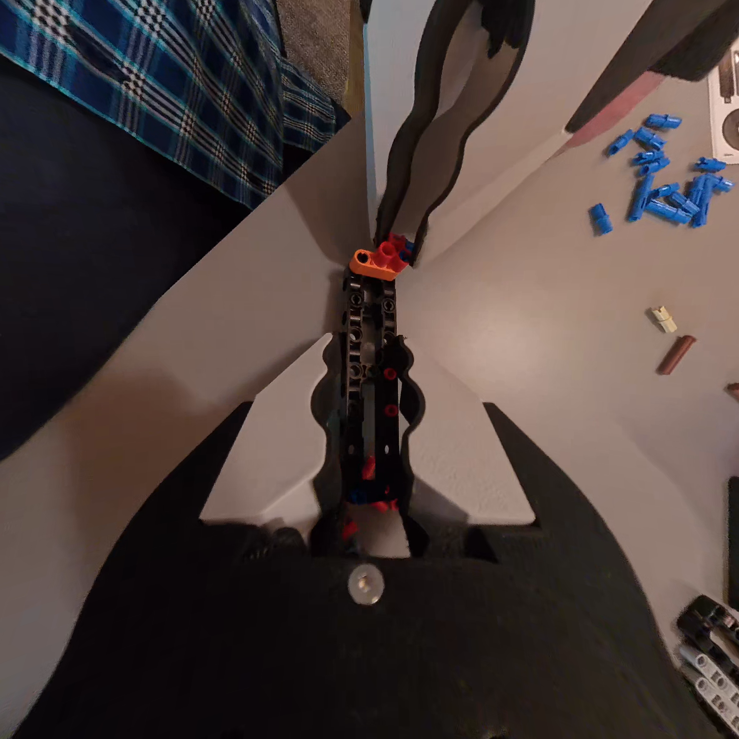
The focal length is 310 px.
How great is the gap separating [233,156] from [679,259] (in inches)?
9.52

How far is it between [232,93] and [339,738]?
20.9 centimetres

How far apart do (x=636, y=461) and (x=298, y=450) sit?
185 mm

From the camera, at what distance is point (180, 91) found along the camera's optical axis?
11.7 centimetres

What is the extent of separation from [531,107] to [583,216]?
111 millimetres

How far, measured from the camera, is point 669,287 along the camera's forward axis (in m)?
0.168

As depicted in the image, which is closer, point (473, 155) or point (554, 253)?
point (473, 155)

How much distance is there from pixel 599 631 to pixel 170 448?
0.164 meters

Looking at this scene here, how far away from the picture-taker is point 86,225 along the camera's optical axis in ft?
0.368

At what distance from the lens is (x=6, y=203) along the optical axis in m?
0.093

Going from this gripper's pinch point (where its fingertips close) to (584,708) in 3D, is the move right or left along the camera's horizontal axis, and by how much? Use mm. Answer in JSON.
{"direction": "right", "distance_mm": 26}

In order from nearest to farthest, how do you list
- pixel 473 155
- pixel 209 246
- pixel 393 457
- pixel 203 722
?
pixel 203 722, pixel 473 155, pixel 393 457, pixel 209 246

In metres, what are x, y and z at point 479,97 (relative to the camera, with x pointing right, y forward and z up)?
(0.057, 0.161, 0.141)

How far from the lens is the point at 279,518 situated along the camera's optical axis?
64 mm

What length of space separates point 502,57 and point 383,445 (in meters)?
0.207

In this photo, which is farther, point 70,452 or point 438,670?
point 70,452

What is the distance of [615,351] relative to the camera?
166 millimetres

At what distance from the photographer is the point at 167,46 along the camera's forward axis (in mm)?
108

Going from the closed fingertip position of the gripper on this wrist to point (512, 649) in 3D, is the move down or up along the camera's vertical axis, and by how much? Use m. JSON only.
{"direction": "down", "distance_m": 0.054}

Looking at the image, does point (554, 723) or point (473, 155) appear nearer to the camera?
point (554, 723)

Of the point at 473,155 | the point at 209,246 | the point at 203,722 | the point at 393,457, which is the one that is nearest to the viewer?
the point at 203,722

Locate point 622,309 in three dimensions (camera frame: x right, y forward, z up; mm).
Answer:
(136, 166, 32)

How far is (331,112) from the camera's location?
0.243 metres

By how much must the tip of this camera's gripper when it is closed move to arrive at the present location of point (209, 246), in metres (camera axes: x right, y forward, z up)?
(-0.082, 0.007, 0.048)

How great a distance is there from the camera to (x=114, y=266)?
5.00 inches

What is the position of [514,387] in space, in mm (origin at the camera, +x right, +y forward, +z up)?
(75, 161, -10)

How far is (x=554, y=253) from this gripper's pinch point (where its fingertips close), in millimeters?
108
